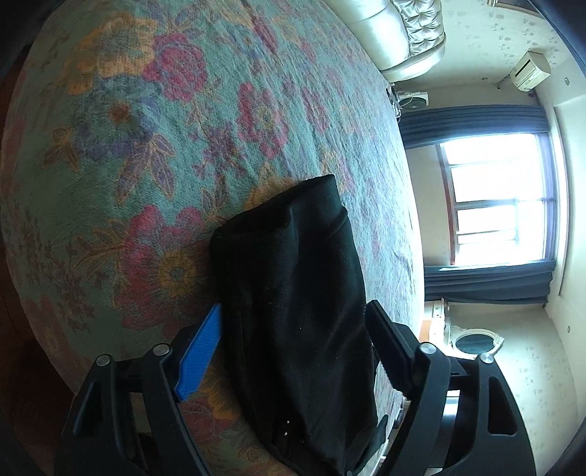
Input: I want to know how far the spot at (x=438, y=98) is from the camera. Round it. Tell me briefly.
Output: Close to 2.0 meters.
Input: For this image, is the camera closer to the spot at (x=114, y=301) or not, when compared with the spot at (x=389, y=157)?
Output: yes
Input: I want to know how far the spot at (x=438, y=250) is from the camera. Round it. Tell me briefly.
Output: That's 2.8 meters.
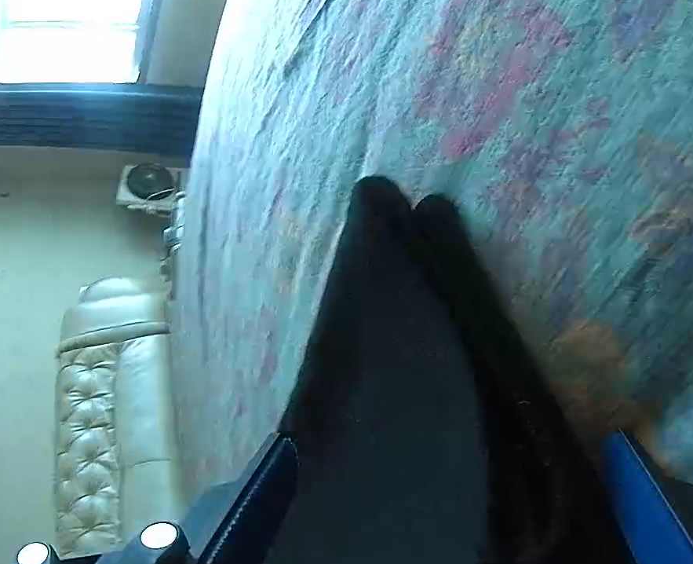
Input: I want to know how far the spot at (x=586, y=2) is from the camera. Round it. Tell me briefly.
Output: Close to 0.1 meters.
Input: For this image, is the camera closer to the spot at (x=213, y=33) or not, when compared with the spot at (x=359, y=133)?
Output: no
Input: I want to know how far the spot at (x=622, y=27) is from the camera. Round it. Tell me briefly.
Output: That's 0.1 meters.
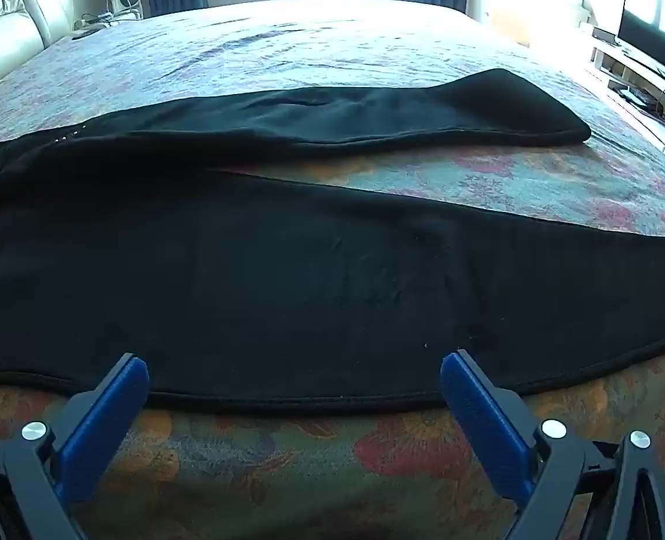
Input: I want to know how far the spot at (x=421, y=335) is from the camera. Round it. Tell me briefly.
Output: Close to 0.2 meters.
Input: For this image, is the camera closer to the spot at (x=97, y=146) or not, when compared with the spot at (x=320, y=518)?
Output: no
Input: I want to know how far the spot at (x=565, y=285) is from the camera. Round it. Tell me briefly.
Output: That's 0.2 meters.
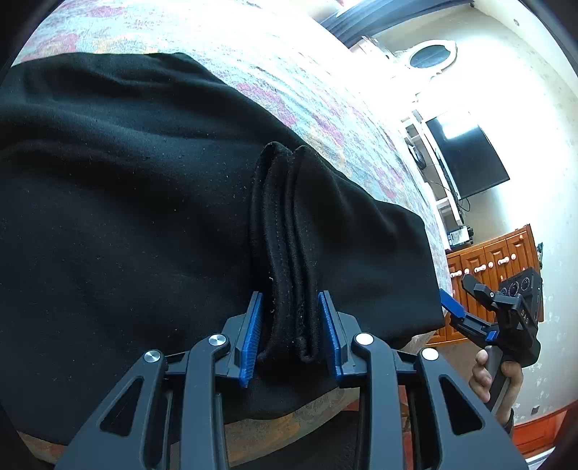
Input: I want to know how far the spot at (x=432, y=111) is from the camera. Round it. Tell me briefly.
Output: Close to 1.6 meters.
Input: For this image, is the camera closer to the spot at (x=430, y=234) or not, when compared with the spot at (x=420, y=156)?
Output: yes
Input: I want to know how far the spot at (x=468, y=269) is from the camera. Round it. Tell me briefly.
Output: That's 1.1 meters.
